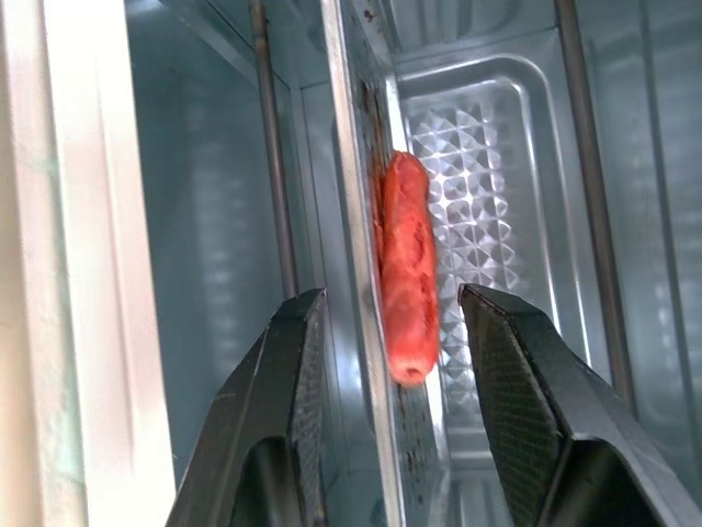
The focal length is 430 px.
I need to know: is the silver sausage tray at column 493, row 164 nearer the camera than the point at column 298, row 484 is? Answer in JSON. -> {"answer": false}
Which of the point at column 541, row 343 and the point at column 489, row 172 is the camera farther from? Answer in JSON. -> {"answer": "point at column 489, row 172"}
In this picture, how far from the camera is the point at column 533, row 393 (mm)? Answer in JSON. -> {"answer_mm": 63}
